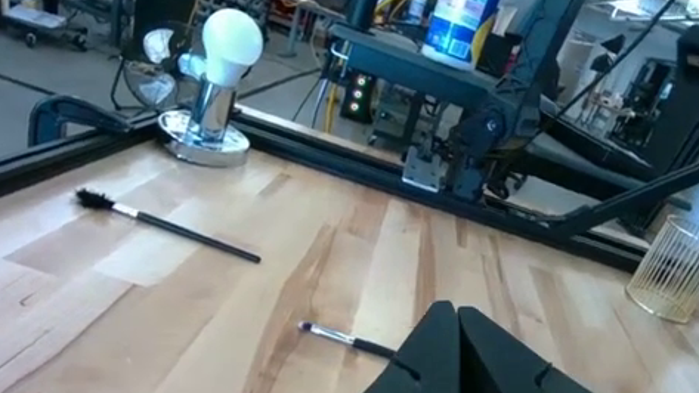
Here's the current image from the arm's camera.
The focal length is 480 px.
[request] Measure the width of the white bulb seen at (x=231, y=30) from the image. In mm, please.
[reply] 55 millimeters
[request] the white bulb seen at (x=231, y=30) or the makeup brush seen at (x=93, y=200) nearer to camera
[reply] the makeup brush
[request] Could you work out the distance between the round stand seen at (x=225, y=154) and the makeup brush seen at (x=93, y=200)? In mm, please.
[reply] 162 millimeters
